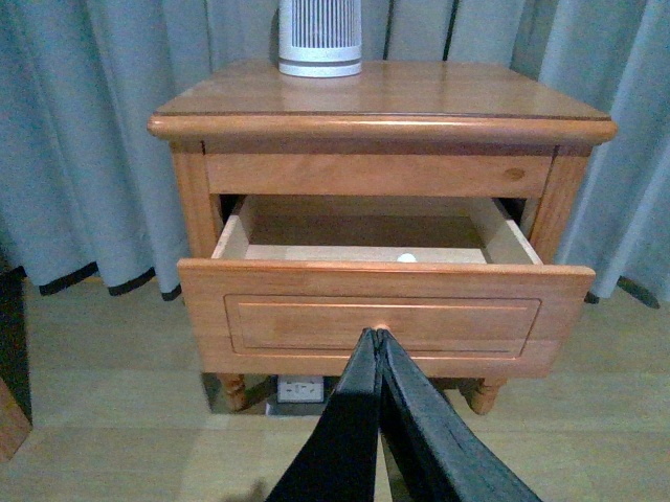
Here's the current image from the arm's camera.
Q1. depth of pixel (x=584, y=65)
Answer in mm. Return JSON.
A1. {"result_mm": 691}

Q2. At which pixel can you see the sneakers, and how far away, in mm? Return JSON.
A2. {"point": null, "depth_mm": null}

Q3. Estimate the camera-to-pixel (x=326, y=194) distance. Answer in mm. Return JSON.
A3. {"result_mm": 462}

